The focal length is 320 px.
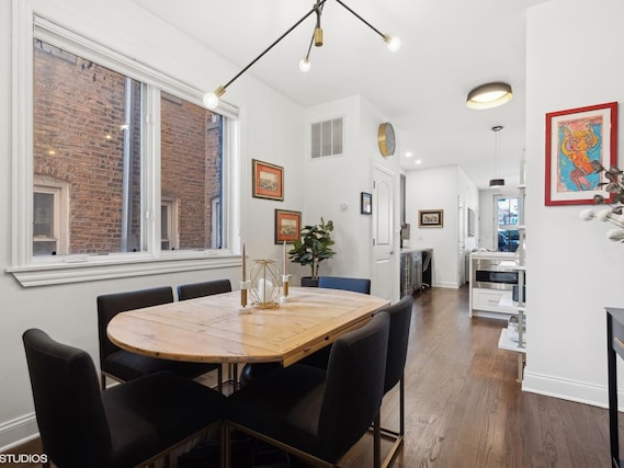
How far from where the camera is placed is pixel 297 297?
209cm

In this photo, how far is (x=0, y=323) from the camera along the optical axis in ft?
5.69

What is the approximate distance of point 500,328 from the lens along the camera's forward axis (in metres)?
4.05

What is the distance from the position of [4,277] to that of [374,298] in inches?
83.6

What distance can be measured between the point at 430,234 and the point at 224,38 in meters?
6.19

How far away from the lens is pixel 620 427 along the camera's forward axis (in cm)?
195

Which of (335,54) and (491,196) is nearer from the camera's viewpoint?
(335,54)

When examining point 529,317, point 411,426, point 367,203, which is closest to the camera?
point 411,426

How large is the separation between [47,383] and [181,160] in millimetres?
2244

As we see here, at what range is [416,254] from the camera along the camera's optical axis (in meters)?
6.48

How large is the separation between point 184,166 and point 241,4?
137cm

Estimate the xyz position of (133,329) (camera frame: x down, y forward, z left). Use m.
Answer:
(0.41, 1.36, 0.76)

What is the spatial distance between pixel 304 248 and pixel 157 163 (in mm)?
1720

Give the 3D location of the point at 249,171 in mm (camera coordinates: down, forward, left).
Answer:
(-658, 3375, 659)

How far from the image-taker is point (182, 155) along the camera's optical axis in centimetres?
290

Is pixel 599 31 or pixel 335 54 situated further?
pixel 335 54

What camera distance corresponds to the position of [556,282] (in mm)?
2317

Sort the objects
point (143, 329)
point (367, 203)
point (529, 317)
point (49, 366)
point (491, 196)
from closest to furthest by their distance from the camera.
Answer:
point (49, 366) < point (143, 329) < point (529, 317) < point (367, 203) < point (491, 196)

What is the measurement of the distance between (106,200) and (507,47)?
360cm

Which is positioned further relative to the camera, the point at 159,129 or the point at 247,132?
the point at 247,132

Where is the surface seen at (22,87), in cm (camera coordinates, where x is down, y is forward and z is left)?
(-83, 180, 164)

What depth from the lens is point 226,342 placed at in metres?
1.20

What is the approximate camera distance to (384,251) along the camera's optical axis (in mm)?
4423
